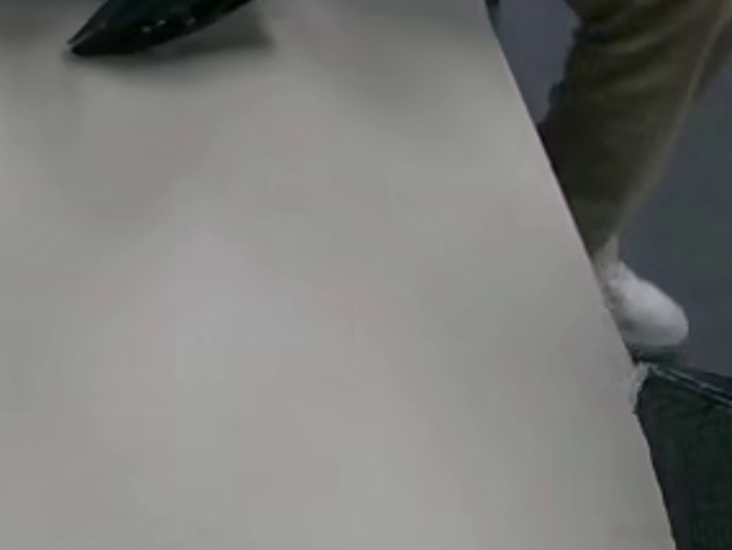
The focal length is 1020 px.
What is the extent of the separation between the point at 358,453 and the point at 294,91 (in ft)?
0.43

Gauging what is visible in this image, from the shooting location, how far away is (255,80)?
316 millimetres

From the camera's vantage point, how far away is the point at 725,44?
94.4 cm

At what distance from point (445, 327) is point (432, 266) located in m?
0.02

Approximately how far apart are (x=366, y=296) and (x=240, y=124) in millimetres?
71

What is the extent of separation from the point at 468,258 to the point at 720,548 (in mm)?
195

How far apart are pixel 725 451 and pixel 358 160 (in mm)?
219

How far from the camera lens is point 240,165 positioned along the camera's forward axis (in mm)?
290

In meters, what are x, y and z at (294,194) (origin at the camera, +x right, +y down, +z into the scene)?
(-0.021, -0.023, 0.287)

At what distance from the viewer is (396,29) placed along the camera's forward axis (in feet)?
1.14

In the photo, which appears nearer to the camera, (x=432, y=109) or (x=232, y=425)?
(x=232, y=425)

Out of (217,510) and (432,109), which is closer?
(217,510)

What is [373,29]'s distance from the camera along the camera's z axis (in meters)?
0.34

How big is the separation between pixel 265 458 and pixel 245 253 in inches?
2.51

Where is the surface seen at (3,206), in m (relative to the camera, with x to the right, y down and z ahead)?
(-0.097, -0.019, 0.261)

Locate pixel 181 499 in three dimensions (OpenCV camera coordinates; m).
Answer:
(-0.040, 0.049, 0.216)

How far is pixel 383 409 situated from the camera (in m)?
0.24

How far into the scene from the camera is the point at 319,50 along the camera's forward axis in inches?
13.08

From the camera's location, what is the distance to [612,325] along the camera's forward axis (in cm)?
28.1

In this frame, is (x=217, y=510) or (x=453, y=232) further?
(x=453, y=232)

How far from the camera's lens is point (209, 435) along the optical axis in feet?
0.75
